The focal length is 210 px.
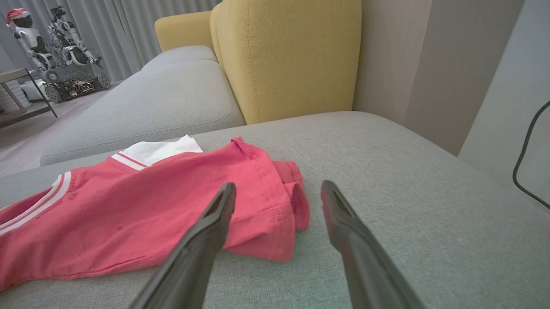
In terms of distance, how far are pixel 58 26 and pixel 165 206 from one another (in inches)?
145.35

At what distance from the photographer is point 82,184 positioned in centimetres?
28.5

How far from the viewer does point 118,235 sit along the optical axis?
0.635 feet

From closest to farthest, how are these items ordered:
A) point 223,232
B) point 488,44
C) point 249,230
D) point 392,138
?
1. point 223,232
2. point 249,230
3. point 392,138
4. point 488,44

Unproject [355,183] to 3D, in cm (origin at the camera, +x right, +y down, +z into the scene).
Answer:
(9.9, 1.4, 26.0)

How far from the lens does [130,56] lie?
301.4cm

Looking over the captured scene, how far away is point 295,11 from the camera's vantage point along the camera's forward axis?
0.439 meters

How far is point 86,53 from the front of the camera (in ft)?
8.279

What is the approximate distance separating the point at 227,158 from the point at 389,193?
0.646ft

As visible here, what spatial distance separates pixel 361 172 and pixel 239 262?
0.615 feet

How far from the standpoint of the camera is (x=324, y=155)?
31.3 centimetres

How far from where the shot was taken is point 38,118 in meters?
2.000

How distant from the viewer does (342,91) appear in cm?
56.9

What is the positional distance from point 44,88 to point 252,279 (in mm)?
3618

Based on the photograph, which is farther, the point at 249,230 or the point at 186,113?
the point at 186,113

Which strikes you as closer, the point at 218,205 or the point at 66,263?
the point at 218,205

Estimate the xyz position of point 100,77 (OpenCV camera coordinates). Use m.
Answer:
(-2.262, -1.219, 2.653)

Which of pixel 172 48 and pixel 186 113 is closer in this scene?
pixel 186 113

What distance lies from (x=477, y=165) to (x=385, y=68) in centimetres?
39.2

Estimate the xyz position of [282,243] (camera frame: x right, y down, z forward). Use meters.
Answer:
(0.006, 0.056, 0.166)

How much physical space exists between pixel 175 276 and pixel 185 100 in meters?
0.704

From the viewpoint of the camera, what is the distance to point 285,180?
0.217 m

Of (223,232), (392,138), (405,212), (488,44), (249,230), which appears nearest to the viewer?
(223,232)
